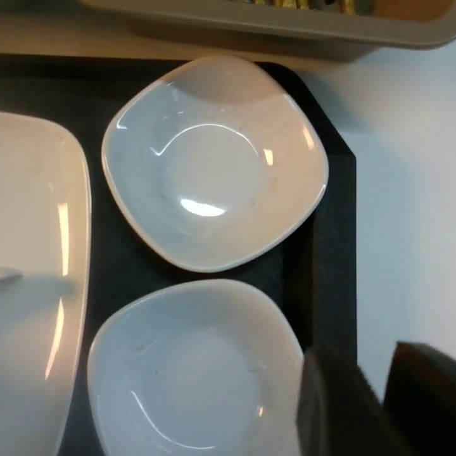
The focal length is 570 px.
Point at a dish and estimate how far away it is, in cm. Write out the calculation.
Position in the image: (215, 154)
Edges: (130, 222), (297, 107)
Apparent size = sqrt((297 - 130)**2 + (222 - 107)**2) = 203 px
Actual size ~ 12.8 cm
Distance from the camera = focal length * actual size / apparent size = 570 * 12.8 / 203 = 35.9 cm
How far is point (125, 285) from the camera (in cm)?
37.4
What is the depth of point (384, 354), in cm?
37.4
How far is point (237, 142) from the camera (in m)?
0.387
